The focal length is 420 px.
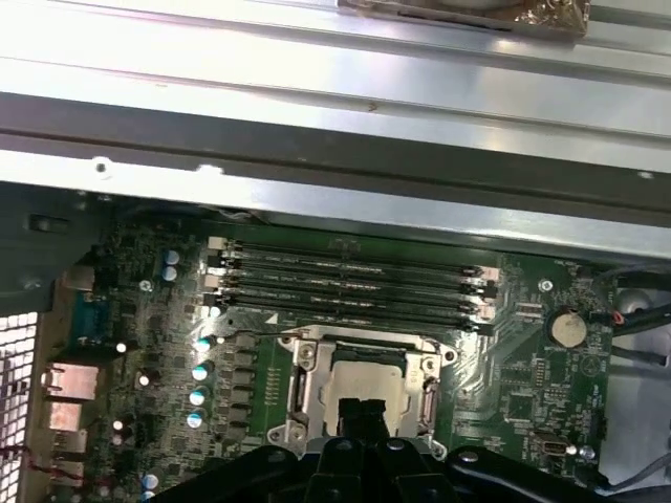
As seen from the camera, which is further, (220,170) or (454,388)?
(454,388)

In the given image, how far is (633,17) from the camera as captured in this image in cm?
26.6

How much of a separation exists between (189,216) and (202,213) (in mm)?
19

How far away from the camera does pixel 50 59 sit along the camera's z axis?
25.5 cm

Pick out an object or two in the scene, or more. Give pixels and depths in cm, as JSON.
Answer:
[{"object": "green motherboard", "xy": [504, 367], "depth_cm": 23.9}, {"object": "coin battery", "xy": [568, 327], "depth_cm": 23.5}]

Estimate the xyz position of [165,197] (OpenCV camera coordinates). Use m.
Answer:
(-0.036, -0.012, 0.088)

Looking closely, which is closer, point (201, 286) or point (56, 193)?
point (56, 193)

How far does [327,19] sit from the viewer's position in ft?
0.86

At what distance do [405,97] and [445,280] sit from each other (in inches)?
4.71

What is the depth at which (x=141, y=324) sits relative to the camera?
0.767ft

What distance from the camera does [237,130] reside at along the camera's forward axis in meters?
0.09

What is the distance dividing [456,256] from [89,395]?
0.21 metres

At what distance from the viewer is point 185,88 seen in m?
0.26

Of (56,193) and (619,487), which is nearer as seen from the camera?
(56,193)

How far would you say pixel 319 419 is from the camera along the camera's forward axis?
0.750 ft

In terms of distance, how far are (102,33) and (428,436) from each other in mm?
312

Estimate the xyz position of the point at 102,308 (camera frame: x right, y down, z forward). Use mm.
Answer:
(-129, 29, 231)

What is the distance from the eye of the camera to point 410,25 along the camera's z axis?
264mm
